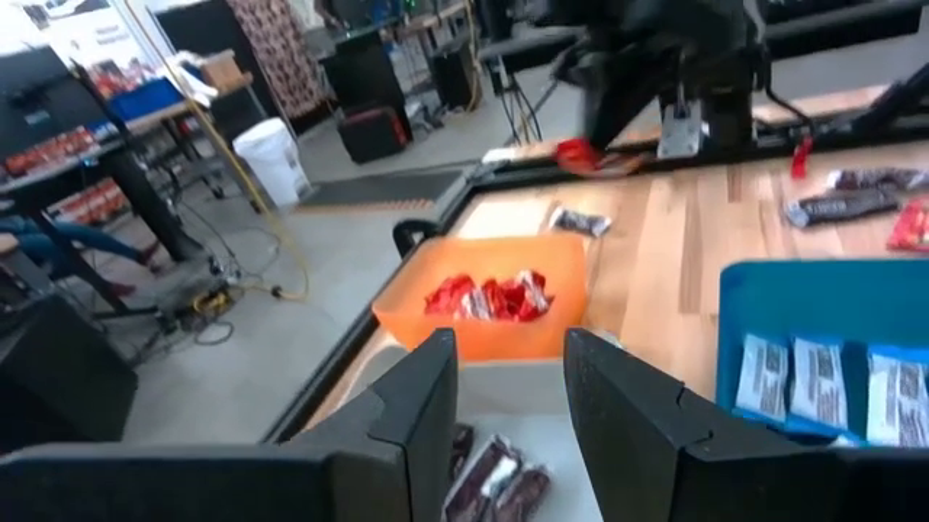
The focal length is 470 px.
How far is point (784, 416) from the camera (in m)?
0.293
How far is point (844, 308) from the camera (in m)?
0.323
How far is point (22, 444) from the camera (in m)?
1.752
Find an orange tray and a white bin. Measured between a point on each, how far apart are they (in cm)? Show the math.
Orange tray: at (482, 258), depth ≈ 50.9 cm
White bin: at (266, 145), depth ≈ 376.7 cm
Gap across the image ≈ 190.0 cm
Depth gap = 376.7 − 50.9 = 325.8 cm
Distance = √(gap across the image² + depth gap²) = √(190.0² + 325.8²) = 377.2 cm
